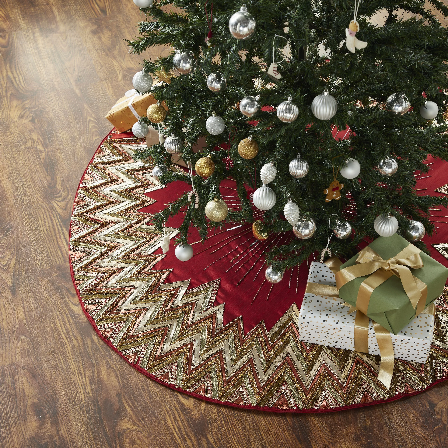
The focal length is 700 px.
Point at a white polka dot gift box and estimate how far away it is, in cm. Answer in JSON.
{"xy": [342, 324], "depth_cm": 167.8}
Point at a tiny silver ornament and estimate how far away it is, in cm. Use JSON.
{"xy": [242, 24], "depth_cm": 134.4}
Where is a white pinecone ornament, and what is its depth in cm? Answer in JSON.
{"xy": [291, 212], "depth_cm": 160.6}
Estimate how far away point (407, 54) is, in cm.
144.4
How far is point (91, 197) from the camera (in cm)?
222.3
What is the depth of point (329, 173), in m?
1.67
